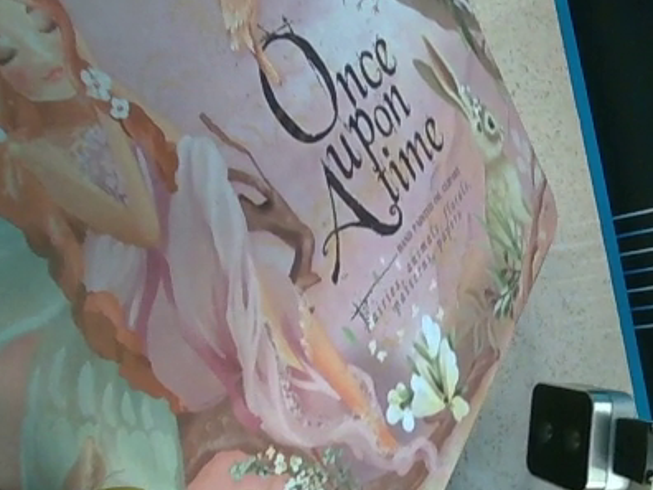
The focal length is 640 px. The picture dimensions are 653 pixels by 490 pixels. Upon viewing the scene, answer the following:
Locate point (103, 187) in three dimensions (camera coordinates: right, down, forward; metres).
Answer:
(-0.037, -0.009, 0.111)

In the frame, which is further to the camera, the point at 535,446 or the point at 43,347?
the point at 535,446

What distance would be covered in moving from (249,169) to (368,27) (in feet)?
0.21

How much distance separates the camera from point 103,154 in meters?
0.11

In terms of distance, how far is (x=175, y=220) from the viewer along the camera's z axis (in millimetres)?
120

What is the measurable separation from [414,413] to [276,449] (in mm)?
51

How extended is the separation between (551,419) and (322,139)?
17.5 cm

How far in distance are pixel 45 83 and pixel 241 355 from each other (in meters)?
0.06

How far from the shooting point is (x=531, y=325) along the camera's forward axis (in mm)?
421

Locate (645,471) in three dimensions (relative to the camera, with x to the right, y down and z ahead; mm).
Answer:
(120, 85, 225)

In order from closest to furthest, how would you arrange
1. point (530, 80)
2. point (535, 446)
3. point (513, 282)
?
point (513, 282), point (535, 446), point (530, 80)

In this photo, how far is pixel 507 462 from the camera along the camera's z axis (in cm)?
36.4

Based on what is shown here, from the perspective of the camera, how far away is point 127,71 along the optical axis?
0.392 ft

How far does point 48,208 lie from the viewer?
0.10 m

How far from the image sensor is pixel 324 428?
0.14m

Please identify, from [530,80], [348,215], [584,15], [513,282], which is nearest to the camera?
[348,215]

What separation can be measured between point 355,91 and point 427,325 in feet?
0.21

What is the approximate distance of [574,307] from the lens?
48.1cm

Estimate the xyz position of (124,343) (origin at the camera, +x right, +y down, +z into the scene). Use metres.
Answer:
(-0.033, 0.016, 0.108)

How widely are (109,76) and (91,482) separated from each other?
0.222 ft

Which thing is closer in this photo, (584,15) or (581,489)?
(581,489)

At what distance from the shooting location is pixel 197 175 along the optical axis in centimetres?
12.6

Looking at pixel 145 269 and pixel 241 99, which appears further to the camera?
pixel 241 99
